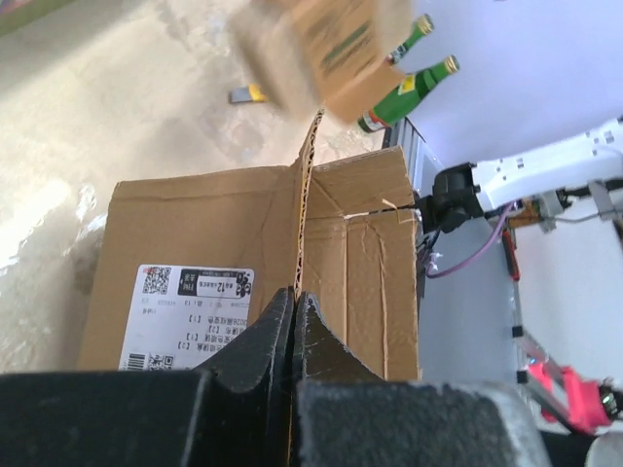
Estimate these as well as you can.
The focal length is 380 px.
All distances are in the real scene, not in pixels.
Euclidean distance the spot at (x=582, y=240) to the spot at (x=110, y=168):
3.04 m
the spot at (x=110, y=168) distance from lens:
0.34 m
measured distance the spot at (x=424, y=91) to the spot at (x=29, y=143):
0.56 m
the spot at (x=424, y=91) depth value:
0.64 m
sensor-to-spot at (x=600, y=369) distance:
2.15 m
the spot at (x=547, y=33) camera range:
0.66 m
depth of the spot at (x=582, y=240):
2.60 m
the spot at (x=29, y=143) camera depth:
0.30 m
